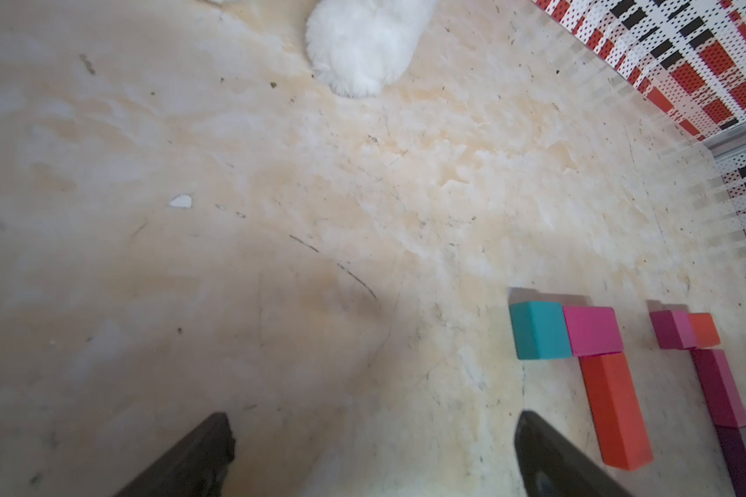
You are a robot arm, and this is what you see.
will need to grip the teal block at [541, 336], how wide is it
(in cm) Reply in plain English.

It measures about 3.2cm.

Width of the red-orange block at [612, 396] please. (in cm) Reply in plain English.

Probably around 3.1cm.

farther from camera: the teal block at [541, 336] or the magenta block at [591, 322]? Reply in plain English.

The magenta block, it's more distant.

